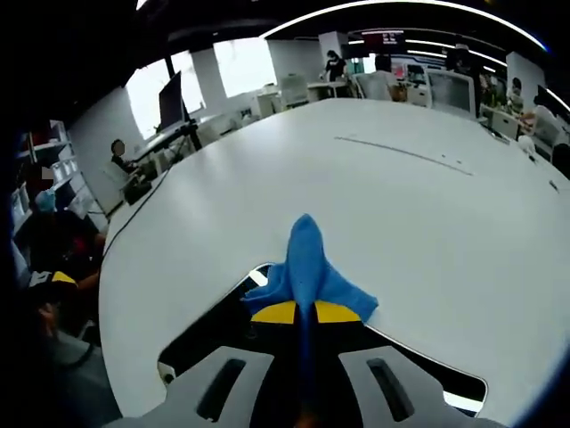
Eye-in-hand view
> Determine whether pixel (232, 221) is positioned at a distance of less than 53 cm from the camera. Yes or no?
yes
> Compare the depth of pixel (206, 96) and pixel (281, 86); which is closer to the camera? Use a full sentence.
Comparing pixel (206, 96) with pixel (281, 86), the nearer to the camera is pixel (281, 86).
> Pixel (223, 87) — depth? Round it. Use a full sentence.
Looking through the camera, pixel (223, 87) is about 376 cm away.
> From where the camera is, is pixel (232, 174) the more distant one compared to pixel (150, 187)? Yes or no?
no
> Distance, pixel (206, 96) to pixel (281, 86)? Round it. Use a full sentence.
Pixel (206, 96) and pixel (281, 86) sit about 228 cm from each other.
